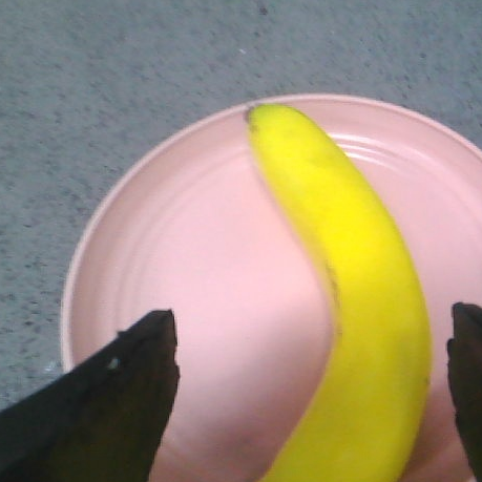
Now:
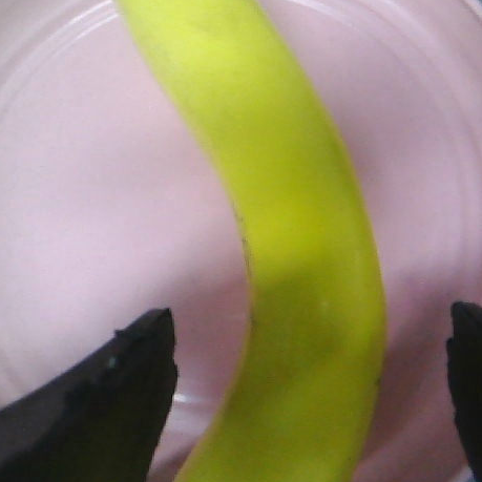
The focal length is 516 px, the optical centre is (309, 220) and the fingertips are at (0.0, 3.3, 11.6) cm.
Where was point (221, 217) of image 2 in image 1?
[308, 289]
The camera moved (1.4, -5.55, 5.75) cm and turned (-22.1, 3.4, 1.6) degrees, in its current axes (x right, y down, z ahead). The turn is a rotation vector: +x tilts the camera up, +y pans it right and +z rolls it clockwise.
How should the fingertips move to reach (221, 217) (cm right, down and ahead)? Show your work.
Match in image 1: (308, 289)
Lens distortion: small
With the camera's turn undone = (308, 289) rotated by (22.1, -3.4, -1.6) degrees = (276, 87)
Disparity in y = 87 - 217 = -130 px
Pixels from centre = 87 - 220 = -133 px
Depth = (focal length · move down - pixels from centre · move ahead) / disparity = (516 · (-5.55) - (-133) · 5.75) / (-130) = (-2863.8 - (-764.75)) / (-130) = -2099.05 / (-130) = 16.1 cm
Right of the camera = (x - centre x) · depth / focal length = (221 - 309) · 16.1 / 516 = -2.7 cm
Down from the camera = (y - centre y) · depth / focal length = (217 - 220) · 16.1 / 516 = -0.1 cm
Offset = (right, down, depth) - fingertips = (-2.7, -0.1, 16.1) - (0.0, 3.3, 11.6) = (-2.7, -3.4, 4.5) cm
If I closed now, would that point be between the fingertips? no
